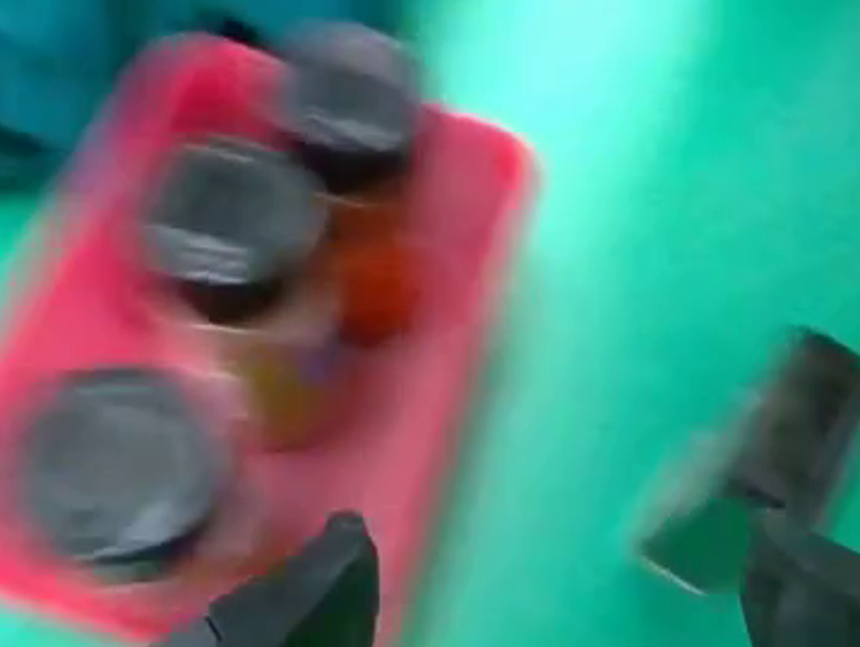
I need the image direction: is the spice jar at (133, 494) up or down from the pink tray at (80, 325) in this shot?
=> down
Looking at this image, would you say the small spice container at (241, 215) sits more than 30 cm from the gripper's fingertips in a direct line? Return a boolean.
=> false
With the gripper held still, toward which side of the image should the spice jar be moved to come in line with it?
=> right
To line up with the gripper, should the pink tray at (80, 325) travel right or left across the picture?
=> right
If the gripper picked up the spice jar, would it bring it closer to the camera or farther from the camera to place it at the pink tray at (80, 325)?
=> farther
